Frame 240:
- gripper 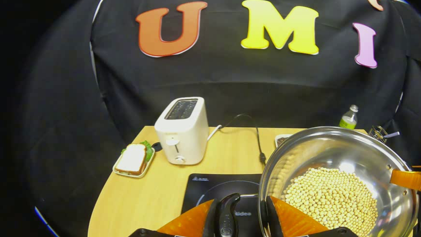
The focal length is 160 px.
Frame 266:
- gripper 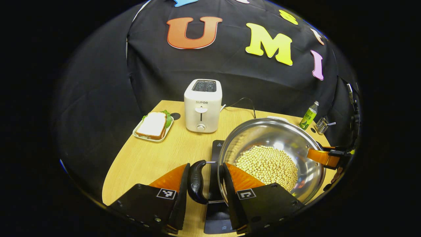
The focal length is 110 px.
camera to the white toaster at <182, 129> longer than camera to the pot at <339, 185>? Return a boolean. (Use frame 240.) true
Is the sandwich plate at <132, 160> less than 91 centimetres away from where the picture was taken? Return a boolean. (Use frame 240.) true
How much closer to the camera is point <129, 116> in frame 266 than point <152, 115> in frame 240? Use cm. 22 centimetres
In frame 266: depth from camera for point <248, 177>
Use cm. approximately 9 centimetres
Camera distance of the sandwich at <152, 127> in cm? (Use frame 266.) approximately 32 centimetres
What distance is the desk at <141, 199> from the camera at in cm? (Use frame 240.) approximately 34 centimetres
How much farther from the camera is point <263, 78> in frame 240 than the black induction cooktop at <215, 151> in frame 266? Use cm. 32 centimetres
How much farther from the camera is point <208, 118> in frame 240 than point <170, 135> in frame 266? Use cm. 38 centimetres
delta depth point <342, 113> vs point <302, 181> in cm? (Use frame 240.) approximately 42 centimetres
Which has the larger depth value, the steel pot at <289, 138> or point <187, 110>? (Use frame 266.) point <187, 110>
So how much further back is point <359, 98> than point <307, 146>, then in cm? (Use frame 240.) approximately 33 centimetres
